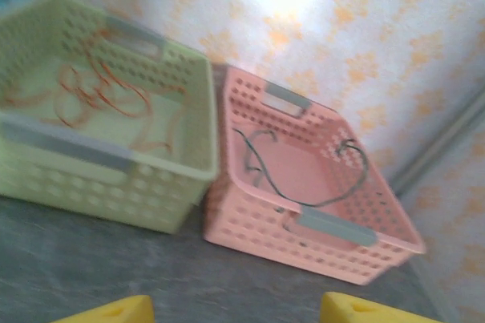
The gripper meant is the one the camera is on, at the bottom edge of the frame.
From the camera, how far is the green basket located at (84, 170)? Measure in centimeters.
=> Estimated at 22.5 cm.
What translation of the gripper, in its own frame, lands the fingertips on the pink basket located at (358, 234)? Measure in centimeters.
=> In the tool frame, the offset from the fingertips to the pink basket located at (358, 234) is 10.7 cm right, 8.1 cm down and 15.9 cm forward.
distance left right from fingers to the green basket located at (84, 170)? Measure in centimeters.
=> About 10.9 cm left.
